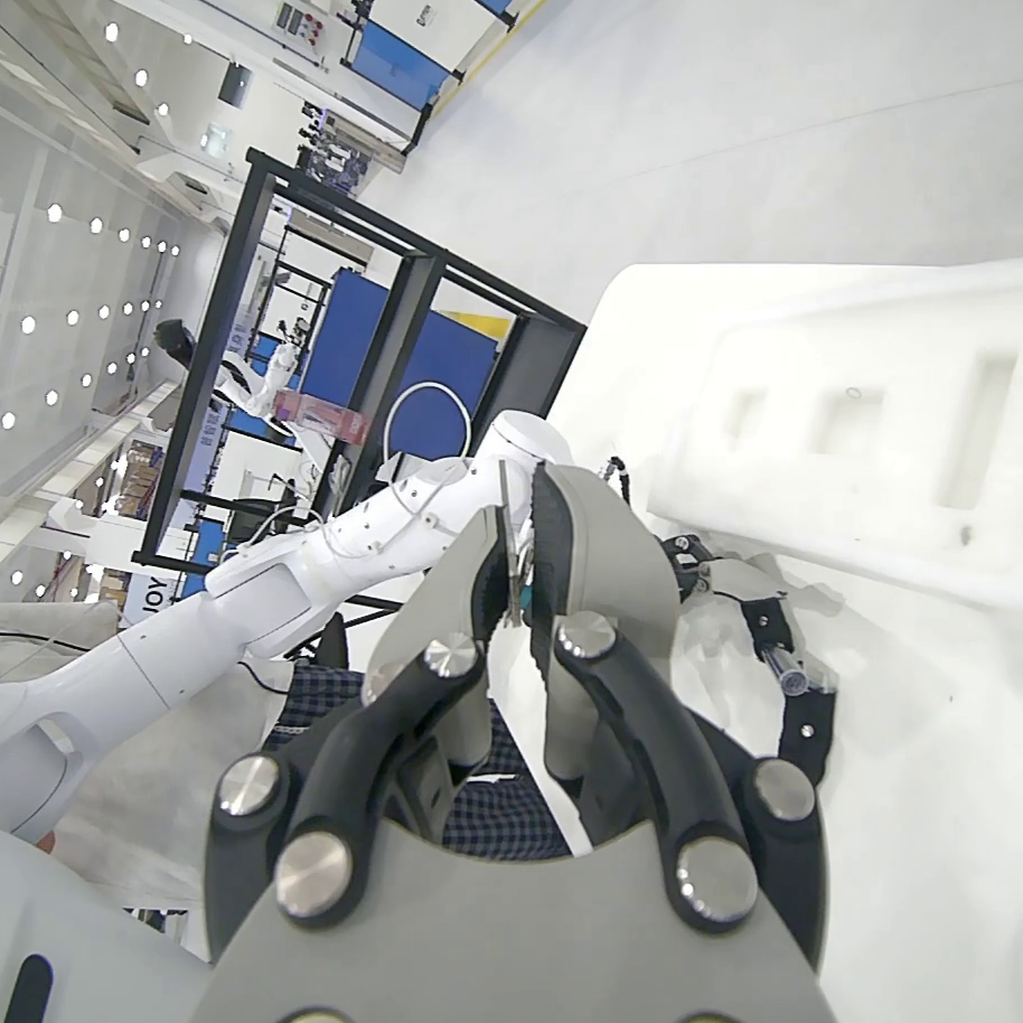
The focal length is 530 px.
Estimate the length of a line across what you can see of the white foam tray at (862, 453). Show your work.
Real size ≈ 21.1 cm
Endpoints: (834, 565), (909, 269)
Size in the image = √((909 − 834)² + (565 − 269)²) = 305 px
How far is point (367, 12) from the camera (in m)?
3.88
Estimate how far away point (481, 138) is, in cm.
362.8
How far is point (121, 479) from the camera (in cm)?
540.5
